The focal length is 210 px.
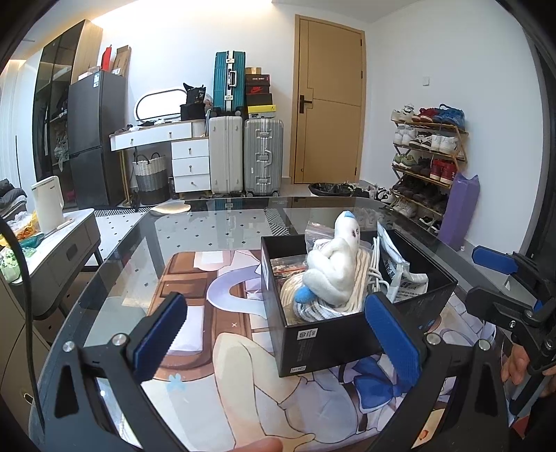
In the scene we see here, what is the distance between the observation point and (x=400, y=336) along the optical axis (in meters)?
0.071

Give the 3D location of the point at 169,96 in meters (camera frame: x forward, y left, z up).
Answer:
(1.651, 1.099, 1.371)

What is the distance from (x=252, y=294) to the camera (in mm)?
243

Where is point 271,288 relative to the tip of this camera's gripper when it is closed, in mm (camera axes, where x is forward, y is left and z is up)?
(32, 4, -10)

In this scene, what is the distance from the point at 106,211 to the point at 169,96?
1321mm

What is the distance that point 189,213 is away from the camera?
0.490 metres

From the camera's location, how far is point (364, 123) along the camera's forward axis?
2265 millimetres

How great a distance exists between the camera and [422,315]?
0.152m

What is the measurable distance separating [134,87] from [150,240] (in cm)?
236.1

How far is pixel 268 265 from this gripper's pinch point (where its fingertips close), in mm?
45

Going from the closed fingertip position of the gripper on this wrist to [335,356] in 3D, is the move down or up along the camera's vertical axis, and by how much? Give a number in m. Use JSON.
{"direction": "down", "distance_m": 0.067}

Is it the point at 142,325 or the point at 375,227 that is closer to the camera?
the point at 142,325

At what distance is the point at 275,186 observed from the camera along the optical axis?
76.48 inches

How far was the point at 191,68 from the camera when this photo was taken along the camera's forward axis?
1.594 metres

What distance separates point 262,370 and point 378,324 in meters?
0.114

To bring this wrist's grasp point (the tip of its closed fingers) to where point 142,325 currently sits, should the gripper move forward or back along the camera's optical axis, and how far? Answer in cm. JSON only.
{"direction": "back", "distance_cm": 5.8}

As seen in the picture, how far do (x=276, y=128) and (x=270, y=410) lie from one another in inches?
73.27

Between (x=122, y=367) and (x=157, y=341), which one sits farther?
(x=157, y=341)

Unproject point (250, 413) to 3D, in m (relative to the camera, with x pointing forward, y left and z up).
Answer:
(0.116, 0.020, -0.137)

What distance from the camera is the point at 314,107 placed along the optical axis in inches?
82.32

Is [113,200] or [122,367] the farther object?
[113,200]

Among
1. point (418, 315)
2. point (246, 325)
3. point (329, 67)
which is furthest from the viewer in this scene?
point (329, 67)

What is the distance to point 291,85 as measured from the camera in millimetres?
1926

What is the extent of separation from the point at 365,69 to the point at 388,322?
293.7cm

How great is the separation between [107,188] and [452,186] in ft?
9.363

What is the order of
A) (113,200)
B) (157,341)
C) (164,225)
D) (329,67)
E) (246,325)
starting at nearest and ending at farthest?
(157,341)
(246,325)
(164,225)
(113,200)
(329,67)

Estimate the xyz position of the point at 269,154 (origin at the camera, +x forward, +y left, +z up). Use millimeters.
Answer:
(1774, 63, 663)
